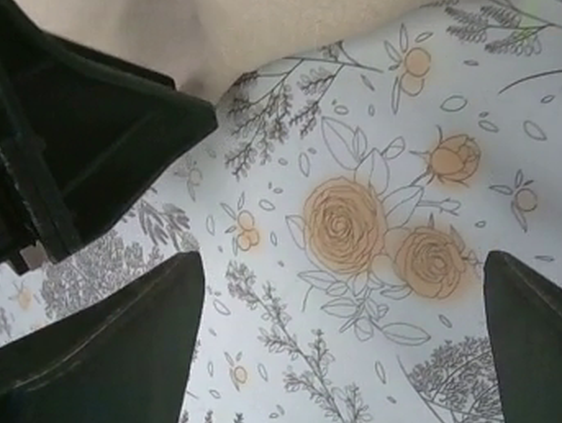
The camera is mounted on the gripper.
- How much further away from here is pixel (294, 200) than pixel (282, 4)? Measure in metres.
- Relative to pixel (282, 4), pixel (294, 200) is further back by 0.049 meters.
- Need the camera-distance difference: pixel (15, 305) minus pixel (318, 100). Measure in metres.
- From the viewpoint, pixel (15, 305) is farther than pixel (318, 100) by approximately 0.163 meters.
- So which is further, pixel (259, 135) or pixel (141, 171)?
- In terms of distance to the camera, between pixel (259, 135) and pixel (141, 171) the larger belongs to pixel (259, 135).
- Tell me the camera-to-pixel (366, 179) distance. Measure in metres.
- The distance from the camera to pixel (366, 179) is 0.251 meters.
